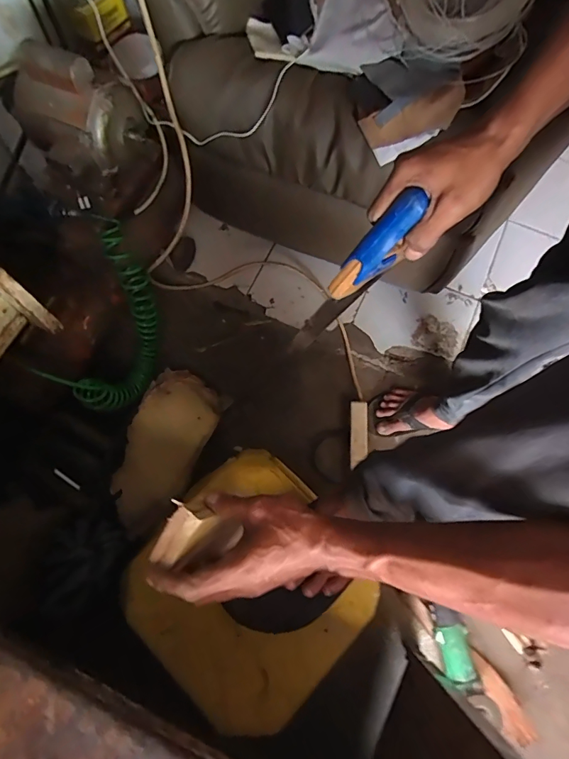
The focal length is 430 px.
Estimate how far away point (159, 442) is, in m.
0.893
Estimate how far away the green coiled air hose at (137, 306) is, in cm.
95.7
